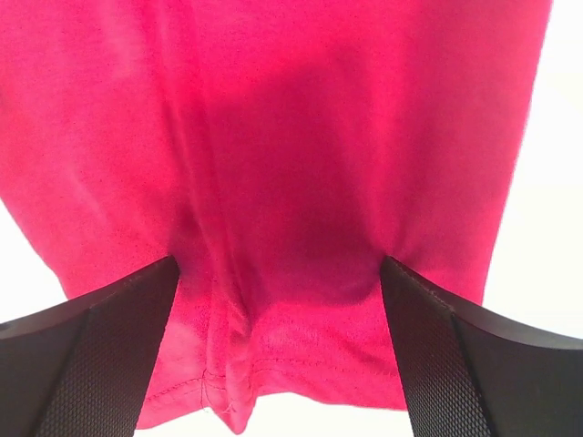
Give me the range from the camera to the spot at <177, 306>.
0.146 meters

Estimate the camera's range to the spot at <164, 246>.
0.135 meters

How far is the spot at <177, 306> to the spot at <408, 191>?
0.103 meters

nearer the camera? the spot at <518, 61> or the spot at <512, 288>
The spot at <518, 61>

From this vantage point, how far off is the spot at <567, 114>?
0.113 meters

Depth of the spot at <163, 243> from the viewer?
0.134 meters

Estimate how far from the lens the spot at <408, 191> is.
0.128 meters

